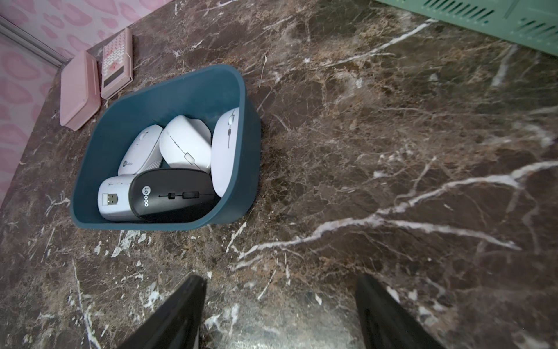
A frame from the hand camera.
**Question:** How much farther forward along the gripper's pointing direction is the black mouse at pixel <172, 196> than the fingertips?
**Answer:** around 4.7 inches

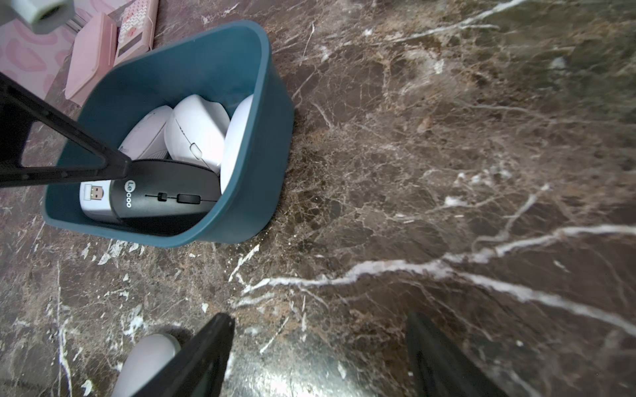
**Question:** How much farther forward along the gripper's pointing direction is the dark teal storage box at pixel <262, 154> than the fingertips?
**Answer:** around 3.3 inches

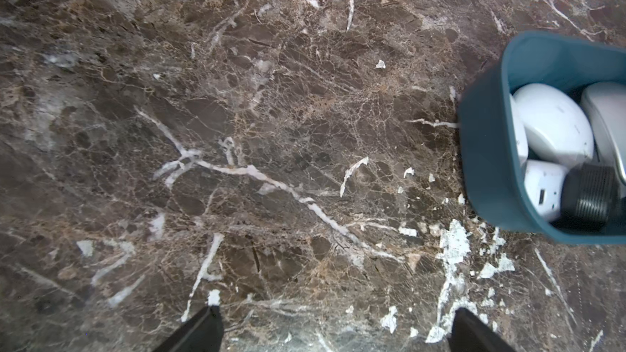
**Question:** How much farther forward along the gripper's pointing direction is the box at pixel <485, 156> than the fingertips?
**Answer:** around 5.2 inches

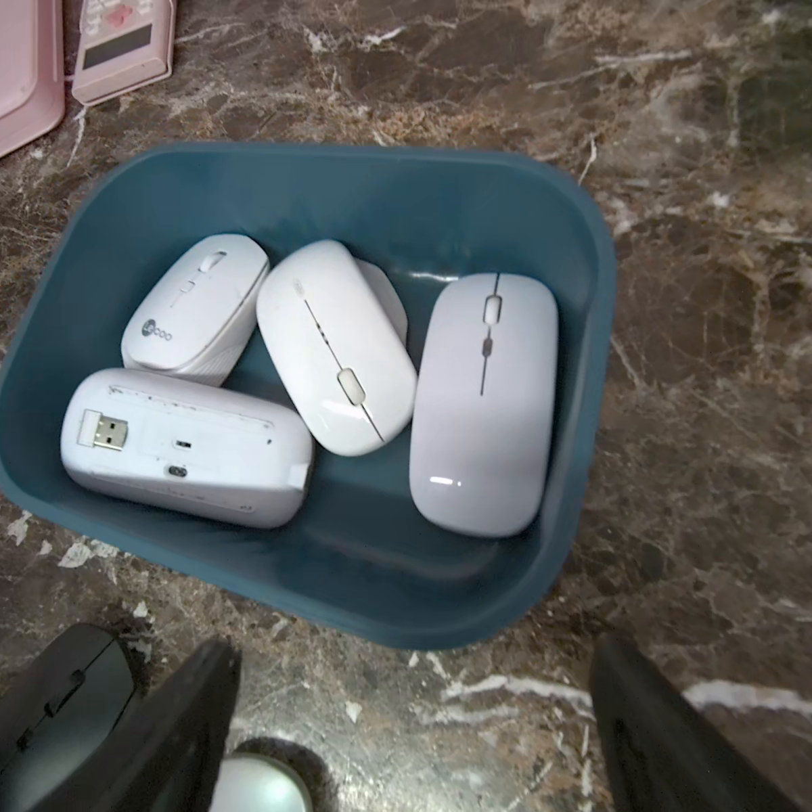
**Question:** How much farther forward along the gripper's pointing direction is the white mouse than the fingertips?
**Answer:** around 4.1 inches

